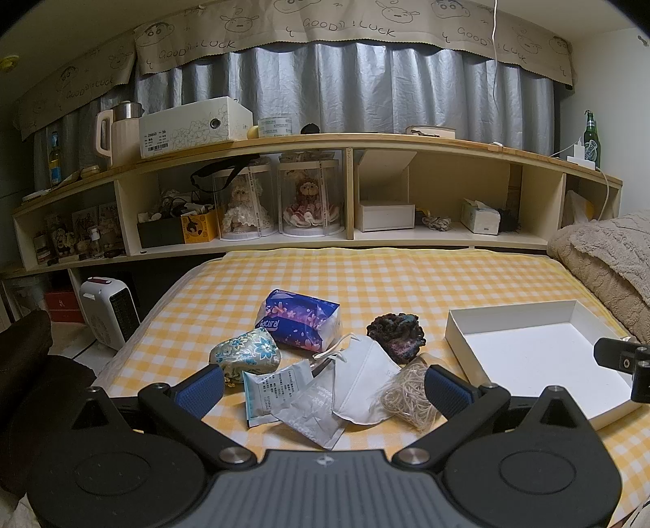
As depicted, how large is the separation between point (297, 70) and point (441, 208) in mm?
708

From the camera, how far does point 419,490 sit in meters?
0.05

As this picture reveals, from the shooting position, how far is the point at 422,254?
746mm

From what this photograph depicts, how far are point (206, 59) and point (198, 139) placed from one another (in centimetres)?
53.3

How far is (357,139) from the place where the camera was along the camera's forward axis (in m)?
0.67

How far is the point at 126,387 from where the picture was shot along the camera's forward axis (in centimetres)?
35.3

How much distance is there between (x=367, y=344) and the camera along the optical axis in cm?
42.2

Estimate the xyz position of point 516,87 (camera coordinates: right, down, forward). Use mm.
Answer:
(743, -793, 788)

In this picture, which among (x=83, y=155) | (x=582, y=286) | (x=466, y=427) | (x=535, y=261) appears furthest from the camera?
(x=83, y=155)

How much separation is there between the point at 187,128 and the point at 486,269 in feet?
2.70

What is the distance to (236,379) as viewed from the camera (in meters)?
0.37

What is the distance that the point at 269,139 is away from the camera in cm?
67.7

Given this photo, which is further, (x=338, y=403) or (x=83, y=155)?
(x=83, y=155)

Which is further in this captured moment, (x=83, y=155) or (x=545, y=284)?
(x=83, y=155)

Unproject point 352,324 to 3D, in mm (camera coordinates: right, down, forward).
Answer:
(49, 54, 515)

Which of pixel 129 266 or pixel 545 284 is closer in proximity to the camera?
pixel 545 284

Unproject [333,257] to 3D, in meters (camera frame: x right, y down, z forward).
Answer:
(0.023, -0.087, 0.747)

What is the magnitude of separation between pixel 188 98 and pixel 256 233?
0.64 meters

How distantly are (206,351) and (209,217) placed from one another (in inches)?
21.14

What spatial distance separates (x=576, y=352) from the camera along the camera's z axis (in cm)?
39.5

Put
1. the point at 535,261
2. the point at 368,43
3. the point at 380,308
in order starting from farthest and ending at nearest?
the point at 368,43
the point at 535,261
the point at 380,308

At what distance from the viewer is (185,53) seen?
0.78m

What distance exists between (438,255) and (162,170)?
0.96 metres
